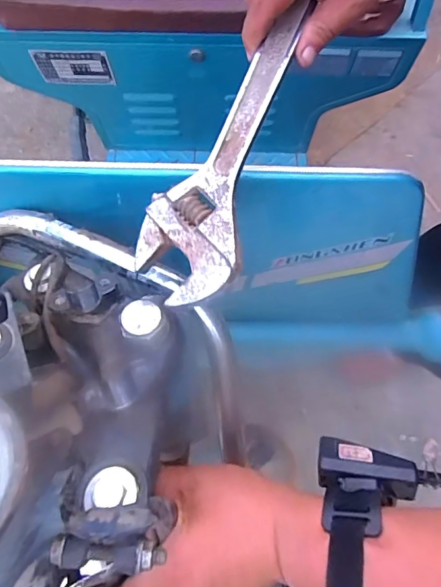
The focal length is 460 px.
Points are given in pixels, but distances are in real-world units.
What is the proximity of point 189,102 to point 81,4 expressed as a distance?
9.80 inches

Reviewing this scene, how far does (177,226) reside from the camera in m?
0.31

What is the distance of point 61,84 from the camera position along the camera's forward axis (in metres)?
0.72

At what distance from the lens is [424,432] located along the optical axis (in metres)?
1.08

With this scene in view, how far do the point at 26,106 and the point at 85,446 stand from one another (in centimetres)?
124.3

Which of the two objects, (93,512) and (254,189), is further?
(254,189)

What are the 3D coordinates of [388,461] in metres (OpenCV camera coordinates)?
(0.123, 0.115, 0.364)

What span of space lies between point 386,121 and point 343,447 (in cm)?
108.4

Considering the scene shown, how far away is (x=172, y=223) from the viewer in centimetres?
31.0

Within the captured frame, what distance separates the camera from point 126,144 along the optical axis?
2.968ft

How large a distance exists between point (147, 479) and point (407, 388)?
92.7cm

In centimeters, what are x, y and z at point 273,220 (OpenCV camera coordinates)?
(4.8, -7.2, 40.7)

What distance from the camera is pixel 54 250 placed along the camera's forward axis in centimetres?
37.8

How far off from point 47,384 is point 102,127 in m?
0.66

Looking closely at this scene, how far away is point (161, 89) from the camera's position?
2.433 ft

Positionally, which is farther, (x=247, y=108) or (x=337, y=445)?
(x=337, y=445)

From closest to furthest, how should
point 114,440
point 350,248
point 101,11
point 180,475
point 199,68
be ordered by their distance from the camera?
1. point 114,440
2. point 180,475
3. point 350,248
4. point 101,11
5. point 199,68

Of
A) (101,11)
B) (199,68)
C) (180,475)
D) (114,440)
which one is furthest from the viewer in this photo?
(199,68)

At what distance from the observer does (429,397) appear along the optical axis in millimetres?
1088

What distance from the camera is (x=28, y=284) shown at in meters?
0.37

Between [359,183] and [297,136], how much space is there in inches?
22.46

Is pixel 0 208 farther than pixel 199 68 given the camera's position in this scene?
No

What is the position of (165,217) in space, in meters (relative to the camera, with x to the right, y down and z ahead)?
(-0.038, -0.057, 0.312)
